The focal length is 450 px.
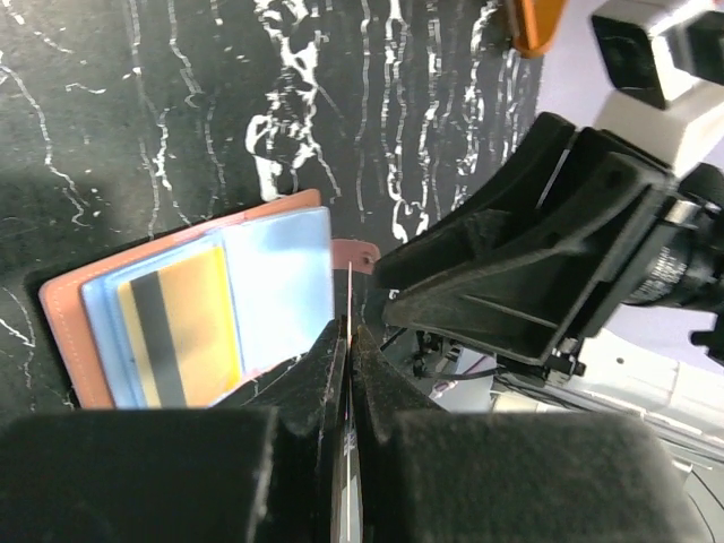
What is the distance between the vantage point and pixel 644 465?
0.102ft

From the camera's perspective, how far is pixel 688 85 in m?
0.174

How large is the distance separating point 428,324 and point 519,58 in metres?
0.454

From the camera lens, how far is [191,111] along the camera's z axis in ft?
0.652

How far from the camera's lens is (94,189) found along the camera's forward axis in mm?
173

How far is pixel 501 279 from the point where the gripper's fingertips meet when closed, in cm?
8.8

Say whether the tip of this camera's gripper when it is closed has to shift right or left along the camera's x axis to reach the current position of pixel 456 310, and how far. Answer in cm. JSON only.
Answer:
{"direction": "right", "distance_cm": 5.0}

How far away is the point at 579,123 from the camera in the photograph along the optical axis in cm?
64.5

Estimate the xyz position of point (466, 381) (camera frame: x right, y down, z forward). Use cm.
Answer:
(17.5, 16.7, 68.9)

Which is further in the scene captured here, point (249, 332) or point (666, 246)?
point (249, 332)

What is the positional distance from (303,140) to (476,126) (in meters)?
0.275

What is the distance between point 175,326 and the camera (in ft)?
0.681

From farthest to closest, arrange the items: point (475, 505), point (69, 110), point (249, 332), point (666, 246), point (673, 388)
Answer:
point (673, 388) > point (249, 332) > point (666, 246) > point (69, 110) > point (475, 505)

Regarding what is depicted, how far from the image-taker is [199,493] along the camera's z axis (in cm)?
3.0

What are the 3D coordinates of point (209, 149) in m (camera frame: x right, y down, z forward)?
(-0.069, -0.060, 0.212)

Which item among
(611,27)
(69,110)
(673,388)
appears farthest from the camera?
(673,388)

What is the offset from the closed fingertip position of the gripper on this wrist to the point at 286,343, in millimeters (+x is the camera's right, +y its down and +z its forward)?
(-41, 25, 136)

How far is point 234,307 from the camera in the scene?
0.789 feet

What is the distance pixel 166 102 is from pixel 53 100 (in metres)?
0.044

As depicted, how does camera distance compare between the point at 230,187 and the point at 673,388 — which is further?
the point at 673,388

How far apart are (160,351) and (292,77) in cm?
15.9

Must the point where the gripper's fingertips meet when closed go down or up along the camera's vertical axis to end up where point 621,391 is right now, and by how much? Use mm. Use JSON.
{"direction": "down", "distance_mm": 99}

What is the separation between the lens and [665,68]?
0.563 feet

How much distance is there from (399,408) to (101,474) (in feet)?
0.179

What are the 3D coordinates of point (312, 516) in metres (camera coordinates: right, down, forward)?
(-0.006, 0.036, 0.065)

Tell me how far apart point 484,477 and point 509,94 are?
0.578 metres
